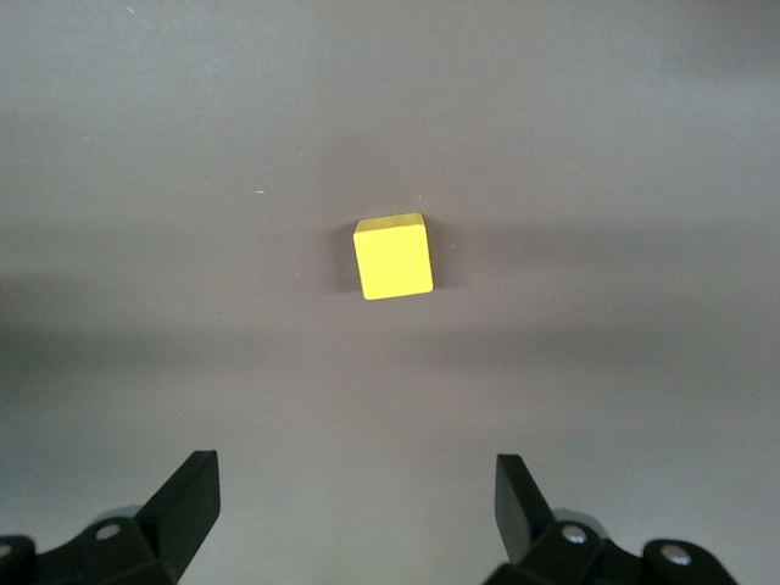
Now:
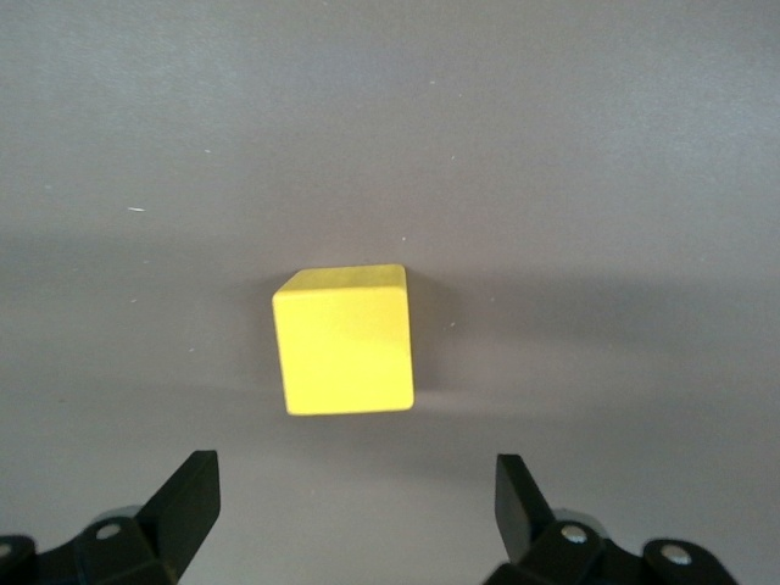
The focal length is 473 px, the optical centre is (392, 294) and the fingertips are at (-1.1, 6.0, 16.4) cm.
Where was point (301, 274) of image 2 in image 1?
[362, 223]
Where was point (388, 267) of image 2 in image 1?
[412, 215]
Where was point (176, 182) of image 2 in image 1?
[282, 173]
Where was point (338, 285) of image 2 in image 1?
[387, 226]
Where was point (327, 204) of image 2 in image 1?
[373, 179]
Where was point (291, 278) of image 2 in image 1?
[357, 225]
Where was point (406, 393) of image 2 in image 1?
[429, 282]
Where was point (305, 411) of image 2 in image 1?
[374, 297]
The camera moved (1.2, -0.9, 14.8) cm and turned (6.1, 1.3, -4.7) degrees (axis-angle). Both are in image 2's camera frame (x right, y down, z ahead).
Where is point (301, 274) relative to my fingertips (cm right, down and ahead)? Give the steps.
In image 1: (362, 223)
Lens distortion: small
Corrected for the turn = (362, 223) rotated by (-6.1, -1.3, 4.7) degrees = (355, 271)
Disparity in x = 355 - 301 = 54 px
Pixels from centre = 355 - 392 = -37 px
Depth = (focal length * move right - pixels from centre * move ahead) / disparity = (473 * 1.2 - (-37) * 14.8) / 54 = (567.6 - (-547.6)) / 54 = 1115.2 / 54 = 20.7 cm
Right of the camera = (x - centre x) * depth / focal length = (301 - 392) * 20.7 / 473 = -4.0 cm
Down from the camera = (y - centre y) * depth / focal length = (274 - 294) * 20.7 / 473 = -0.9 cm
Offset = (right, down, depth) - fingertips = (-4.0, -0.9, 20.7) - (-1.1, 6.0, 16.4) = (-2.9, -6.9, 4.3) cm
Between the fingers? no
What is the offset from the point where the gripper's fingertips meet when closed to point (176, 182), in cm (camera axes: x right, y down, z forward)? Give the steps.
In image 1: (282, 173)
Lens distortion: small
Corrected for the turn = (282, 173) rotated by (-6.1, -1.3, 4.7) degrees = (281, 216)
Disparity in x = 281 - 176 = 105 px
Pixels from centre = 281 - 392 = -111 px
Depth = (focal length * move right - pixels from centre * move ahead) / disparity = (473 * 1.2 - (-111) * 14.8) / 105 = (567.6 - (-1642.8)) / 105 = 2210.4 / 105 = 21.1 cm
Right of the camera = (x - centre x) * depth / focal length = (176 - 392) * 21.1 / 473 = -9.6 cm
Down from the camera = (y - centre y) * depth / focal length = (182 - 294) * 21.1 / 473 = -5.0 cm
Offset = (right, down, depth) - fingertips = (-9.6, -5.0, 21.1) - (-1.1, 6.0, 16.4) = (-8.5, -11.0, 4.7) cm
Between the fingers? no
